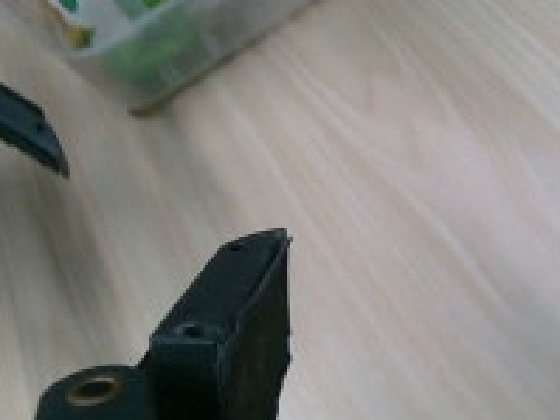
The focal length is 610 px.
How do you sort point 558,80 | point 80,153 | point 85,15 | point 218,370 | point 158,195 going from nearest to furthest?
point 218,370 → point 558,80 → point 85,15 → point 158,195 → point 80,153

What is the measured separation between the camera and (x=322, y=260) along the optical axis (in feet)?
0.814

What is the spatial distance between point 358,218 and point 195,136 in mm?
101

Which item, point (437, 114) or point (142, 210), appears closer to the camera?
point (437, 114)

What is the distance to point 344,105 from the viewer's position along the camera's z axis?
0.936 ft

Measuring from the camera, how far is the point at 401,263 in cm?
23.4

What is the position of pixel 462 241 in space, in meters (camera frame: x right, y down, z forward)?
(0.071, 0.012, 0.228)

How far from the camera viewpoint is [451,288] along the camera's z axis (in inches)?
8.66

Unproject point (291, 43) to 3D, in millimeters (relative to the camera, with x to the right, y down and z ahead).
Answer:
(7, -85, 320)

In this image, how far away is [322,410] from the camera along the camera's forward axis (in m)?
0.217

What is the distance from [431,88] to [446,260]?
0.283 ft

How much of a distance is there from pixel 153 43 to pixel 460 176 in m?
0.152

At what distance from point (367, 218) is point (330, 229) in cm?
1.6

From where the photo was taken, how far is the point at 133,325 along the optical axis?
0.879ft

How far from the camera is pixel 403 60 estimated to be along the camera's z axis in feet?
0.938

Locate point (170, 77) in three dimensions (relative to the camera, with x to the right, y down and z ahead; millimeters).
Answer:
(-52, -64, 315)

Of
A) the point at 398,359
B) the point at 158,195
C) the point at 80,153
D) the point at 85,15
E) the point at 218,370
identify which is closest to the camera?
the point at 218,370

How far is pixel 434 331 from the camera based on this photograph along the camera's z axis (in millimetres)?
215

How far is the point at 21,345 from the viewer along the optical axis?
28.6 cm

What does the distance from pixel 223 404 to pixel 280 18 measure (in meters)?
0.278

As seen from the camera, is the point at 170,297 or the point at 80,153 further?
the point at 80,153

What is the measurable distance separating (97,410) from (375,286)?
17.7cm

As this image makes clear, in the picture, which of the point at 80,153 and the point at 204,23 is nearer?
the point at 204,23
